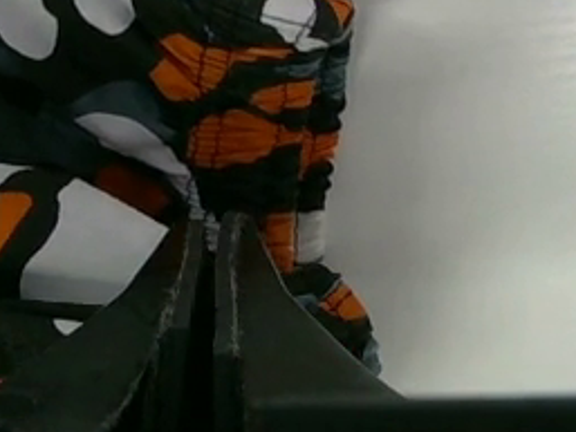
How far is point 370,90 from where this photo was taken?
0.657 feet

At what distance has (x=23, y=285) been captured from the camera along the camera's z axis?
0.178 meters

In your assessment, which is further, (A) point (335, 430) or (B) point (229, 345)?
(B) point (229, 345)

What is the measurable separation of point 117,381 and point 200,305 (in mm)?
27

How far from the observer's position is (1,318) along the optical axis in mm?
171

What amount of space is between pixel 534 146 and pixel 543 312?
0.153ft

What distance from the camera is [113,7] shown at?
0.185m

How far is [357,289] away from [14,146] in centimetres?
9.3

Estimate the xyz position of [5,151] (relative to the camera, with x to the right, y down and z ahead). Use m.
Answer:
(-0.067, -0.016, 0.208)

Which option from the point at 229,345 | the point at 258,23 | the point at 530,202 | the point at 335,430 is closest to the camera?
the point at 335,430

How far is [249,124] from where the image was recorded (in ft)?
0.617

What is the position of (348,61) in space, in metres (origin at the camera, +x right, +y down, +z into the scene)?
(0.013, -0.035, 0.197)

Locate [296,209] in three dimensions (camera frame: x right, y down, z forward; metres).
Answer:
(0.002, -0.002, 0.201)

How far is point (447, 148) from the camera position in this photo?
20.5cm

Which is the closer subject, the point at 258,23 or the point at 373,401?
the point at 373,401

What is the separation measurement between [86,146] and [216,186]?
0.034 meters

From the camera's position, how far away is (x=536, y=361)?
0.766ft

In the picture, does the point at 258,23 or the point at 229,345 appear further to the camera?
the point at 258,23

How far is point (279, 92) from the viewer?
0.604ft

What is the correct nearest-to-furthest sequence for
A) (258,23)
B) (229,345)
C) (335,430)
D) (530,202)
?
(335,430)
(229,345)
(258,23)
(530,202)

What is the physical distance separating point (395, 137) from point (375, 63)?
0.74 inches

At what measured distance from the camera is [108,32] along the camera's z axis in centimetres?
18.8
